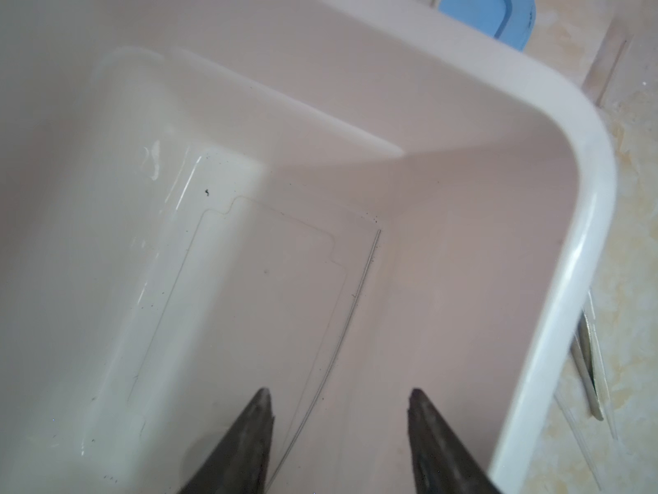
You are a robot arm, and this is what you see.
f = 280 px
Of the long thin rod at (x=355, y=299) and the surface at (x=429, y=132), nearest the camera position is the surface at (x=429, y=132).
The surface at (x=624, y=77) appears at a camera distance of 26.3 centimeters.
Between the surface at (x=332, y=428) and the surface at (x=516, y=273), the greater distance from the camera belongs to the surface at (x=332, y=428).
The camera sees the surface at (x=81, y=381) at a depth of 23.7 centimeters.
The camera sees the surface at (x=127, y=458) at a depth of 23.8 centimeters.
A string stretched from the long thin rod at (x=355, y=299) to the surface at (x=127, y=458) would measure 22.8 centimeters.
